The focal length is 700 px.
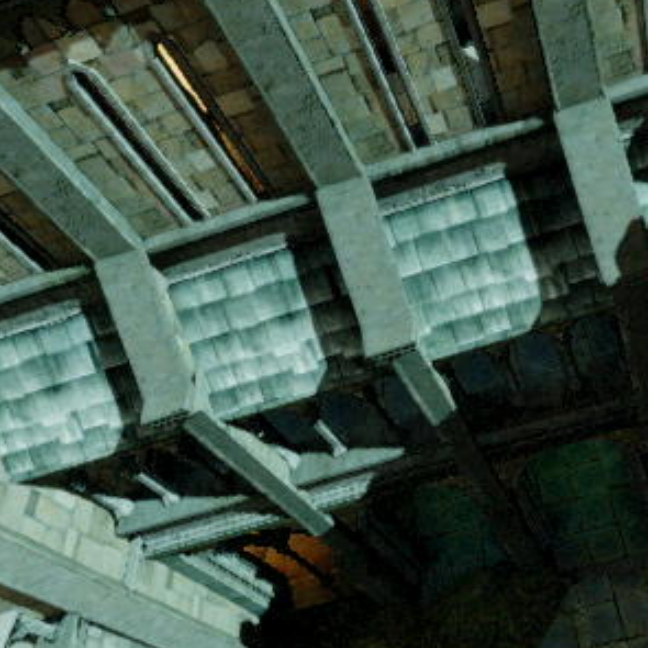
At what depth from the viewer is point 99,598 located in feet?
41.5

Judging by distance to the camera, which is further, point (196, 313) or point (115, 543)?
point (115, 543)

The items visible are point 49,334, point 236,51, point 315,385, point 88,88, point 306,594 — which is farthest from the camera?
point 306,594

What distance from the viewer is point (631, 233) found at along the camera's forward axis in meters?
8.18

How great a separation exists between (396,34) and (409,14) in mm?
279

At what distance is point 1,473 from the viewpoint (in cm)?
1197

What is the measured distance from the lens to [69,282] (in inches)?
421

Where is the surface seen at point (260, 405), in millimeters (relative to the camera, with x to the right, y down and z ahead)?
(-812, 1137, 10735)

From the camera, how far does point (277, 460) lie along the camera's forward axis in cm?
1243

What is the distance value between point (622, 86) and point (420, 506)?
1260 centimetres

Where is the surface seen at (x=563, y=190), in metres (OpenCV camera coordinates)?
(3.21, -1.80, 8.87)

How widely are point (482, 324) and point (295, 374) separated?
2791mm

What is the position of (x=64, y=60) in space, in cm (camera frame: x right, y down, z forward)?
(-271, -289, 818)

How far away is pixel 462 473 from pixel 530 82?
707 cm

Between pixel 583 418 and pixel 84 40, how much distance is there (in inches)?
357

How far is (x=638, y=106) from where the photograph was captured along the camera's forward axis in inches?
325

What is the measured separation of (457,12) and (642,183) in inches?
167

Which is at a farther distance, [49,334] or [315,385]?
[49,334]

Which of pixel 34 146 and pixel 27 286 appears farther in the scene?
pixel 27 286

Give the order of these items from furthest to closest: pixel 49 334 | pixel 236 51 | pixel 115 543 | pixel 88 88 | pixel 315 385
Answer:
pixel 115 543
pixel 49 334
pixel 315 385
pixel 88 88
pixel 236 51

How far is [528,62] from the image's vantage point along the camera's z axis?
26.0 ft

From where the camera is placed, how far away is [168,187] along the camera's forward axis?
9635mm

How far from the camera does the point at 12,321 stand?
1145 cm
